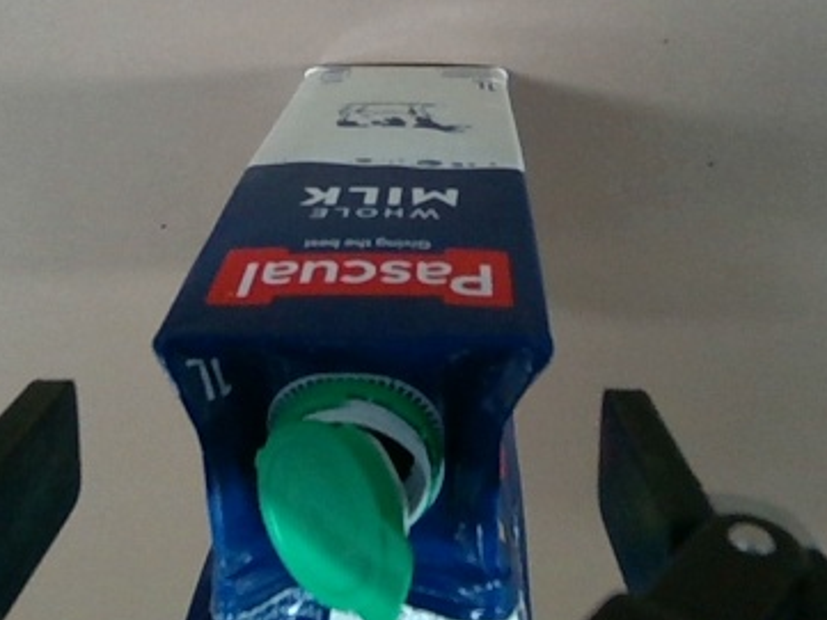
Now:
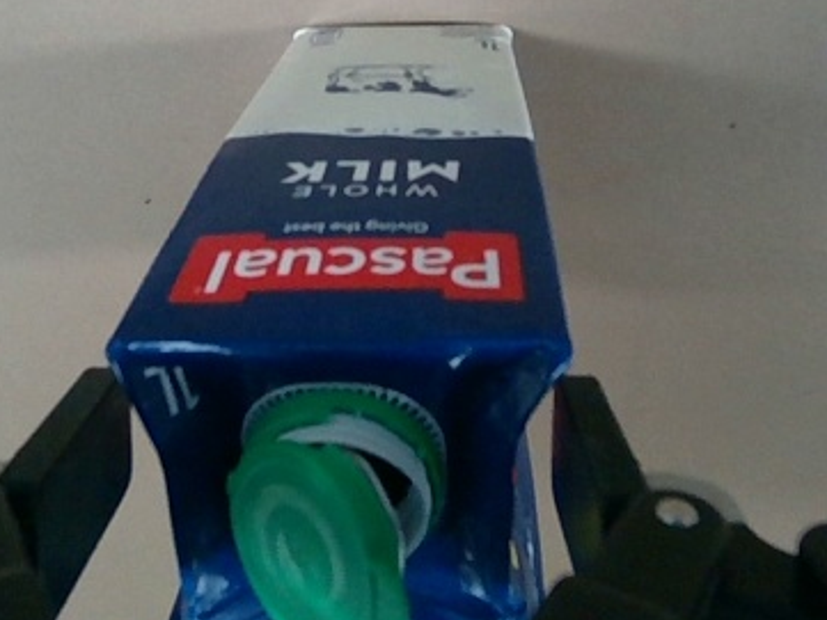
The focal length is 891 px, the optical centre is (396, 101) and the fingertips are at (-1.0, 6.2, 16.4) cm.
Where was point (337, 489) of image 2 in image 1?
[354, 463]
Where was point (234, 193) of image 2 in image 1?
[259, 213]
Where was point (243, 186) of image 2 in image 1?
[267, 207]
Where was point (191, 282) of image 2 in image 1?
[224, 287]
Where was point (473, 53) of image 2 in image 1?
[471, 93]
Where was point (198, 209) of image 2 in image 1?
[227, 226]
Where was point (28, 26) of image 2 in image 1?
[58, 60]
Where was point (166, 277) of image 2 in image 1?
[202, 283]
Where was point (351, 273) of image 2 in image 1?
[364, 282]
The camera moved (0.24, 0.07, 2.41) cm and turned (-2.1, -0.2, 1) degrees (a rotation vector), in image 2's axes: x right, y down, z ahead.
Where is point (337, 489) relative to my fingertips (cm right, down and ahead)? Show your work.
Same point in image 1: (354, 463)
Lens distortion: small
Without the rotation = (354, 463) rotated by (2.1, 0.2, -1) degrees = (364, 426)
Shift in y = 426 − 489 = -63 px
Pixels from centre = 426 − 101 = 325 px
Depth = (focal length × move down − pixels from centre × move ahead) / shift = (891 × 0.07 − 325 × 2.41) / (-63) = (62.37 − 783.25) / (-63) = -720.88 / (-63) = 11.4 cm
Right of the camera = (x − centre x) × depth / focal length = (337 − 396) × 11.4 / 891 = -0.8 cm
Down from the camera = (y − centre y) × depth / focal length = (489 − 101) × 11.4 / 891 = 5.0 cm
From the fingertips = (right, down, depth) − fingertips = (-0.8, 5.0, 11.4) − (-1.0, 6.2, 16.4) = (0.2, -1.2, -5.0) cm
Between the fingers? maybe
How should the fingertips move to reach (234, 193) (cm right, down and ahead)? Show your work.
Same point in image 1: (259, 213)
Lens distortion: small
Without the rotation = (259, 213) rotated by (2.1, 0.2, -1) degrees = (264, 182)
Shift in x = 264 − 234 = 30 px
Pixels from centre = 264 − 396 = -132 px
Depth = (focal length × move right − pixels from centre × move ahead) / shift = (891 × 0.24 − (-132) × 2.41) / 30 = (213.84 − (-318.12)) / 30 = 531.96 / 30 = 17.7 cm
Right of the camera = (x − centre x) × depth / focal length = (234 − 396) × 17.7 / 891 = -3.2 cm
Down from the camera = (y − centre y) × depth / focal length = (193 − 101) × 17.7 / 891 = 1.8 cm
From the fingertips = (right, down, depth) − fingertips = (-3.2, 1.8, 17.7) − (-1.0, 6.2, 16.4) = (-2.2, -4.4, 1.3) cm
Between the fingers? no
